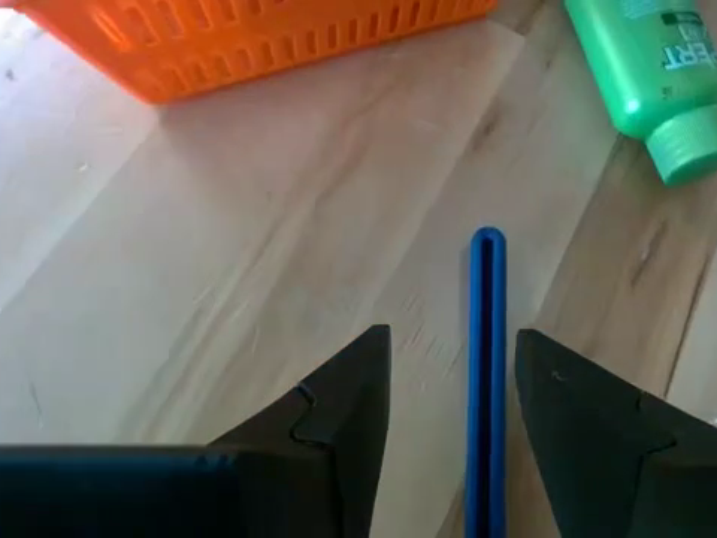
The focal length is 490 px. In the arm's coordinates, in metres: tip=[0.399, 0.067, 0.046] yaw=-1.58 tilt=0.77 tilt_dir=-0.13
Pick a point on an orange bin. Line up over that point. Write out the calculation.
Orange bin: pixel (177, 47)
Spot straight below the gripper: (437, 381)
Gap right in the image ≈ -0.074 m
Gap up in the image ≈ 0.080 m
Image right, in the arm's axes = (cos(yaw), sin(yaw)) = (cos(-1.58), sin(-1.58)) = (-0.009, -1.000)
Image up, in the arm's axes = (-sin(yaw), cos(yaw)) = (1.000, -0.009)
Move = gap right × image right + gap up × image up = -0.074 × (-0.009, -1.000) + 0.080 × (1.000, -0.009) = (0.081, 0.073) m
New position = tip + move = (0.399, 0.067) + (0.081, 0.073) = (0.480, 0.140) m
Distance to move = √(0.081² + 0.073²) = 0.109 m
Lined up before the move (within 0.02 m)? 0.109 ≥ 0.02, so no
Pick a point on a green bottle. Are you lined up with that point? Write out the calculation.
Green bottle: pixel (655, 62)
Spot straight below the gripper: (437, 381)
Gap right in the image ≈ 0.063 m
Gap up in the image ≈ 0.091 m
Image right, in the arm's axes = (cos(yaw), sin(yaw)) = (cos(-1.58), sin(-1.58)) = (-0.009, -1.000)
Image up, in the arm's axes = (-sin(yaw), cos(yaw)) = (1.000, -0.009)
Move = gap right × image right + gap up × image up = 0.063 × (-0.009, -1.000) + 0.091 × (1.000, -0.009) = (0.090, -0.064) m
New position = tip + move = (0.399, 0.067) + (0.090, -0.064) = (0.489, 0.003) m
Distance to move = √(0.090² + (-0.064)²) = 0.110 m
Lined up (within 0.02 m)? 0.110 ≥ 0.02, so no
